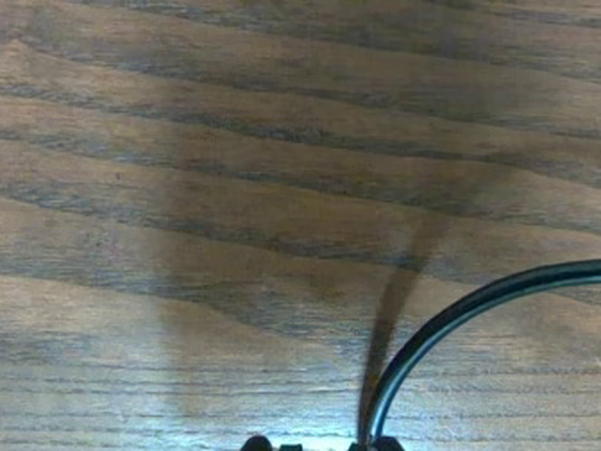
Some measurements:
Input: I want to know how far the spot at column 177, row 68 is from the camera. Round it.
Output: 0.13 m
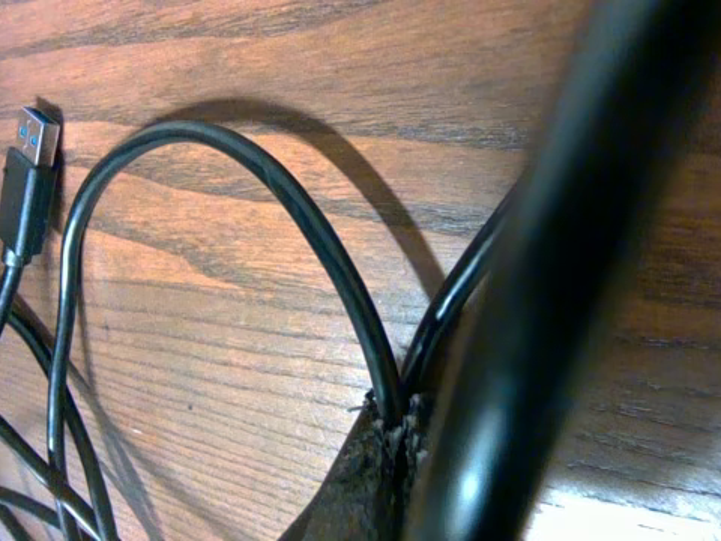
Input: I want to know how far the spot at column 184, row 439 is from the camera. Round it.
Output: 0.15 m
